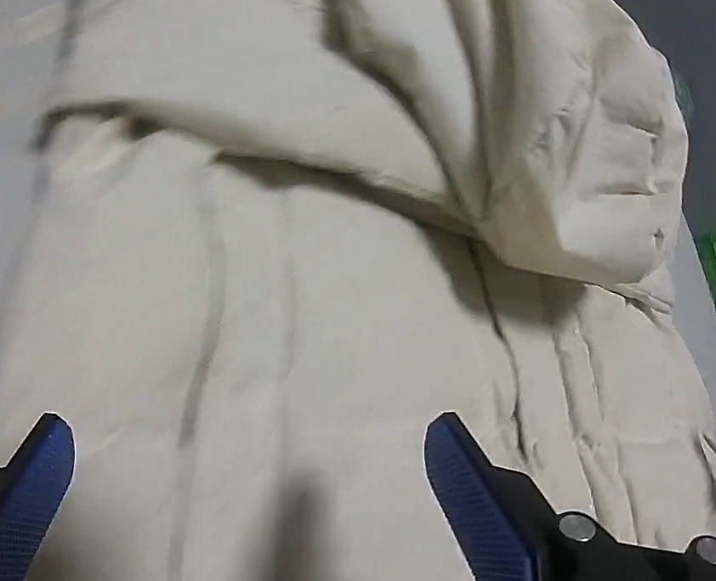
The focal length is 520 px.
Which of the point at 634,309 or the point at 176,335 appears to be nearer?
the point at 176,335

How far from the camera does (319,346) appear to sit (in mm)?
185

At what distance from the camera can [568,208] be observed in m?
0.235

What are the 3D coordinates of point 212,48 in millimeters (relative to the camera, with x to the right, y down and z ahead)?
(-57, -102, 196)

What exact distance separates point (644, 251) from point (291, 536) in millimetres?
221

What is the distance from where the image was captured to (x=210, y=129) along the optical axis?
18.7 centimetres

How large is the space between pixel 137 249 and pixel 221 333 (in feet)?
0.126

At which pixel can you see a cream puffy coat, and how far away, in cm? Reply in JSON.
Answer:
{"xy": [338, 257], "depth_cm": 21.6}

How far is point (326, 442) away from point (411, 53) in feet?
0.522

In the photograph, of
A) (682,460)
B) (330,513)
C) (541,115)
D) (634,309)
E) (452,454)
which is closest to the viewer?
(452,454)

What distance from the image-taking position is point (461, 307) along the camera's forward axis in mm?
259

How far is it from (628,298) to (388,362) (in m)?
0.288

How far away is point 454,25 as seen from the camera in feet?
0.734

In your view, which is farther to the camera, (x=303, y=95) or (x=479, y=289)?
(x=479, y=289)

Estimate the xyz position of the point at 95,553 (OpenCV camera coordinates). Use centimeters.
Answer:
(-6.7, 7.2, 11.5)

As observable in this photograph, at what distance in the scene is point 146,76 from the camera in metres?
0.180

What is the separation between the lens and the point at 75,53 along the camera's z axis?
0.561 feet

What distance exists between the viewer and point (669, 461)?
12.68 inches
